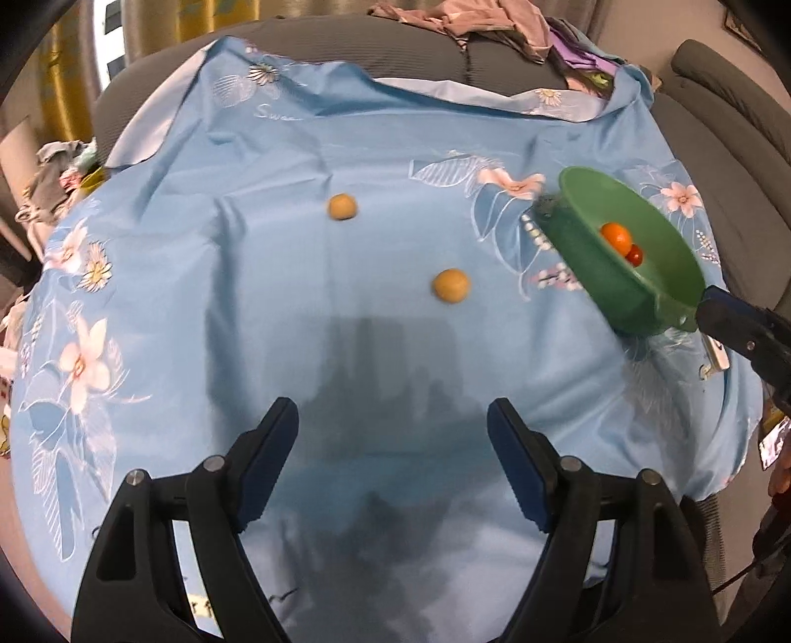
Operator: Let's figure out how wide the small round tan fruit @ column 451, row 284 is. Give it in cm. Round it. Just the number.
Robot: 3
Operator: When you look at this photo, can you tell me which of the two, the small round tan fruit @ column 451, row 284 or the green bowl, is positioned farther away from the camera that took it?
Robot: green bowl
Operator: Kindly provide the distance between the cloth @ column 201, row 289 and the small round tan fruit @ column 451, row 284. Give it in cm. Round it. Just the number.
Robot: 18
